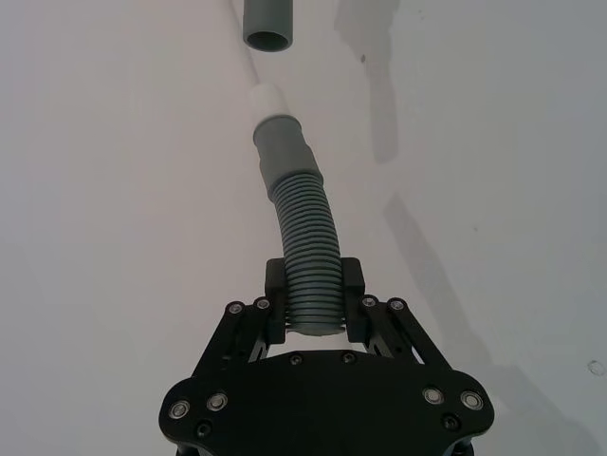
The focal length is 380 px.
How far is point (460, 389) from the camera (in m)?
0.101
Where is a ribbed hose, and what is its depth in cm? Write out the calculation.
Location: (310, 246)
Edges: (299, 174), (319, 335)
Apparent size = √((319 − 299)² + (335 − 174)²) = 162 px
Actual size ≈ 7.2 cm
Distance = focal length × actual size / apparent size = 380 × 7.2 / 162 = 16.9 cm
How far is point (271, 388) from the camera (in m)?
0.102
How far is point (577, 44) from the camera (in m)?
0.167
